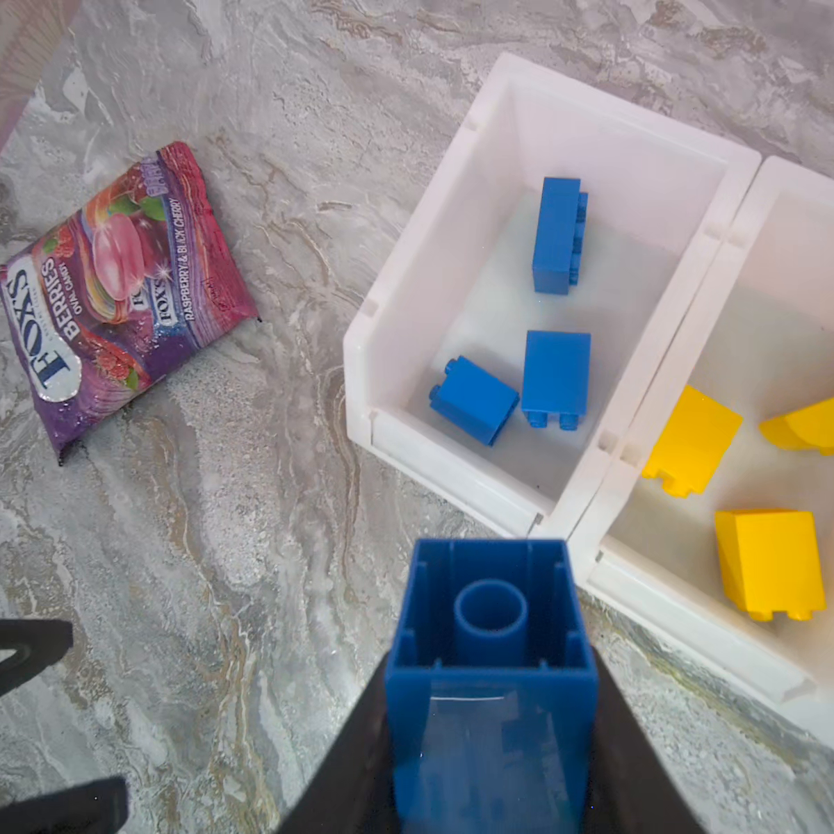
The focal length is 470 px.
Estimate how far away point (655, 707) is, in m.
0.234
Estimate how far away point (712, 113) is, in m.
0.274
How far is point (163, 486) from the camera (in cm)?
29.1
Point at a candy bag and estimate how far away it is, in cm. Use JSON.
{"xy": [127, 288], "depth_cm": 27.5}
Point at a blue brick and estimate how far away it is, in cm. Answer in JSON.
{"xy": [475, 652], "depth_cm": 7.8}
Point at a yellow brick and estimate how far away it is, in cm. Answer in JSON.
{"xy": [766, 540], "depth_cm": 20.5}
